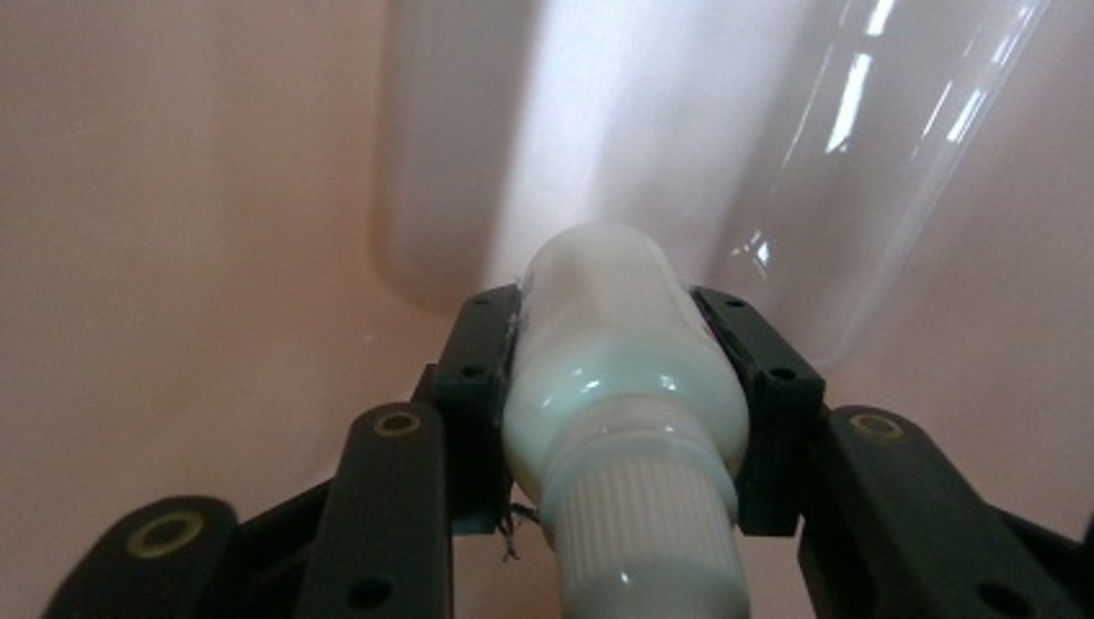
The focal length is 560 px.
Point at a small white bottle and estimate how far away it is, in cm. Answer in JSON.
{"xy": [625, 429], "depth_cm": 6.5}
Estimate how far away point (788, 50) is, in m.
0.129
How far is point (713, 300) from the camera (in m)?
0.097
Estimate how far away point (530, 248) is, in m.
0.156
